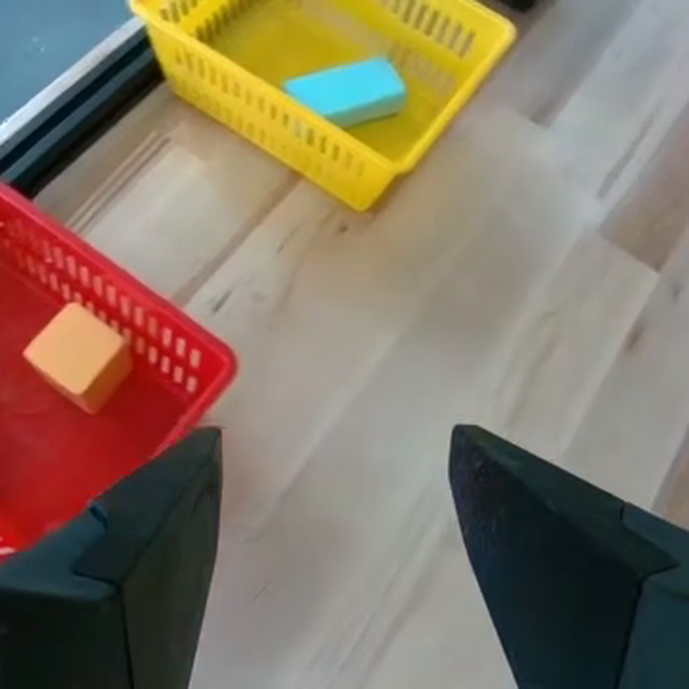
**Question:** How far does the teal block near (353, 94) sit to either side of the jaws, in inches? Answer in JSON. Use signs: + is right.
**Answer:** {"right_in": 1}

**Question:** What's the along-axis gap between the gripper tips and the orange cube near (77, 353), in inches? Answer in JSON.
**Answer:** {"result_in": 5}

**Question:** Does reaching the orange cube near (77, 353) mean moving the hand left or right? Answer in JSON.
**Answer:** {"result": "left"}

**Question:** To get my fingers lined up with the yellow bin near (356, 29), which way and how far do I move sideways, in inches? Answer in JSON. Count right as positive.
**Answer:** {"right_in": 1}

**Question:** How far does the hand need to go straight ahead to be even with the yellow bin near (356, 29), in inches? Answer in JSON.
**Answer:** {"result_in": 11}

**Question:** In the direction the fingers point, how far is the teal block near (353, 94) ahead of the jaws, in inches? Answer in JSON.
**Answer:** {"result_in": 10}

